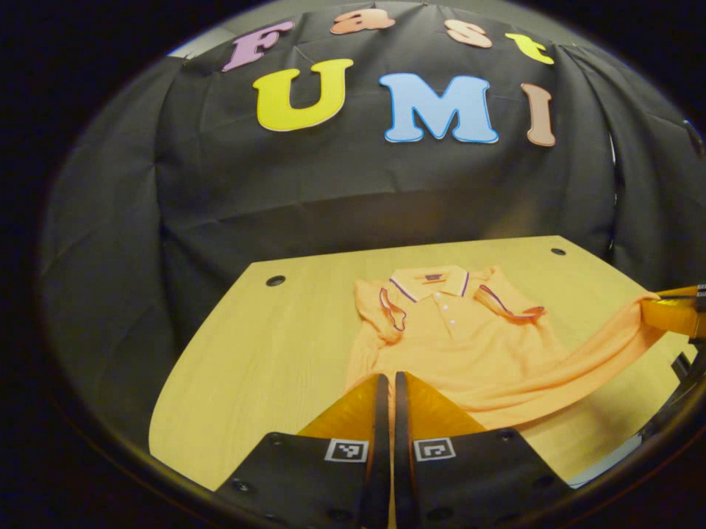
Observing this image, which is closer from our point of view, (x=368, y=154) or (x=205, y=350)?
(x=205, y=350)

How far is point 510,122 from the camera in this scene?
55.0 centimetres

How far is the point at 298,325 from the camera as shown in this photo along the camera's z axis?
17.57 inches

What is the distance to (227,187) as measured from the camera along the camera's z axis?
0.752 m

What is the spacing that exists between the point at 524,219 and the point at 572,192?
228 mm

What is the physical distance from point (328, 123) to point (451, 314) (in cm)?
74.7

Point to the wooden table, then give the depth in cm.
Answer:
(271,345), 40.0 cm

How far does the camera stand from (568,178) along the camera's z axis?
0.490 m

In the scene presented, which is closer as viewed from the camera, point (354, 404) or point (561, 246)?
point (354, 404)

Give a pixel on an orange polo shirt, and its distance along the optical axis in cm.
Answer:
(462,337), 33.8 cm

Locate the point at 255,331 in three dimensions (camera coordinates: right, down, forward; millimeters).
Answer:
(-208, 155, 444)

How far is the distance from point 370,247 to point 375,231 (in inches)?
2.75

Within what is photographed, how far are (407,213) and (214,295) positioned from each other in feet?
2.995

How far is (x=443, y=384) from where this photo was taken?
0.837 feet

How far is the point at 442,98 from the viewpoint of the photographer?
22.98 inches

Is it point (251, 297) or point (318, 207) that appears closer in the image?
point (251, 297)

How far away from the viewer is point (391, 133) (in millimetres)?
658

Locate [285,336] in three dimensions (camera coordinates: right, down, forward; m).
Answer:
(-0.133, 0.155, 0.420)

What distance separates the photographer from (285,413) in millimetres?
264
